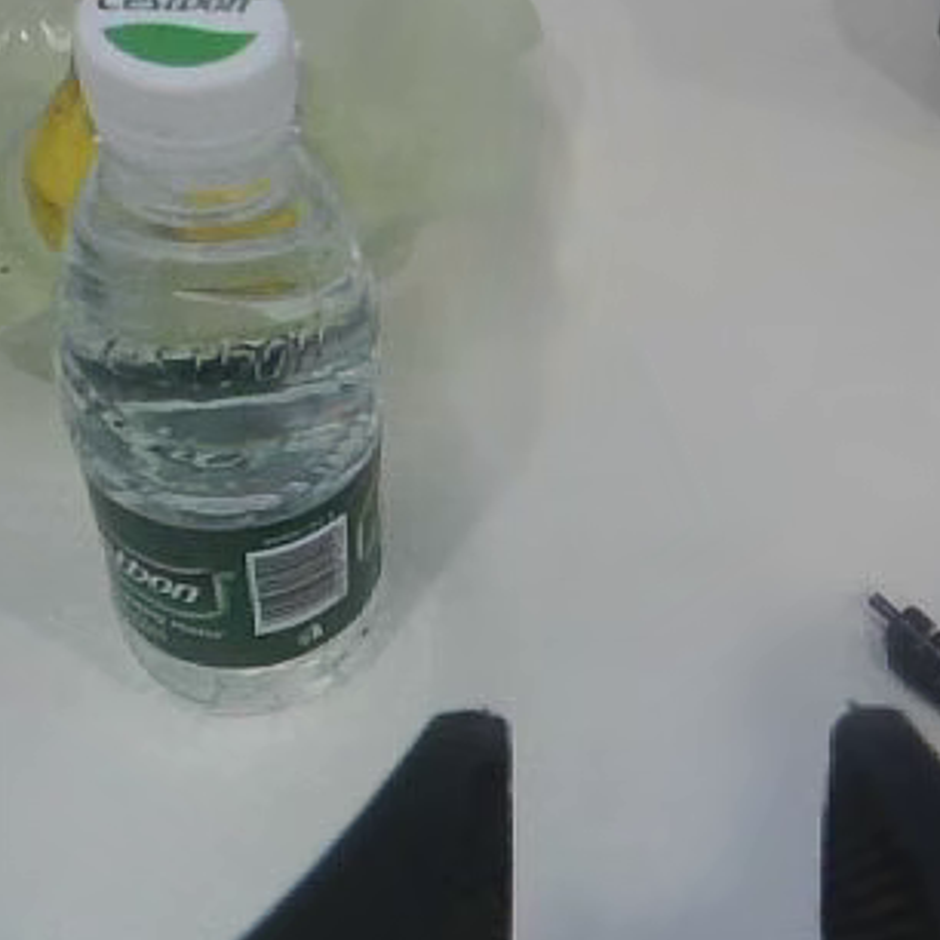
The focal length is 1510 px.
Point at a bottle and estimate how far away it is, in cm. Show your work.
Position in the image: (219, 305)
Opposite edges: (62, 334), (376, 334)
Size in pixels = 376 - 62 = 314 px
Real size ≈ 5.3 cm
Depth = focal length * real size / size in pixels = 1510 * 5.3 / 314 = 25.5 cm
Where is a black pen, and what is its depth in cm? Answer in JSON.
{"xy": [923, 655], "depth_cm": 37.3}
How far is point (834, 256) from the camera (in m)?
0.469
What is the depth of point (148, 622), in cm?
31.9
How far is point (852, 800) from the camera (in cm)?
10.4
